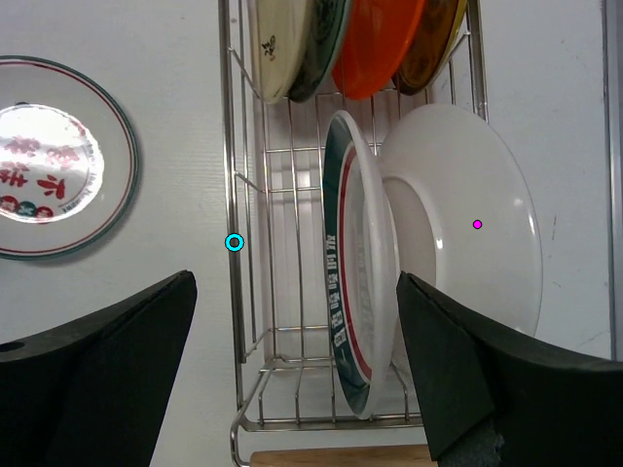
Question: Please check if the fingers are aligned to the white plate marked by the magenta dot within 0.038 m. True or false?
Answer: false

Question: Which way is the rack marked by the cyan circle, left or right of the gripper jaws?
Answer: left

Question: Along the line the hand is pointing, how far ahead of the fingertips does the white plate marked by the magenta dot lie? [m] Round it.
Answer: 0.04 m

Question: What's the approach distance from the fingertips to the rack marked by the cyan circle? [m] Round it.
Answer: 0.08 m

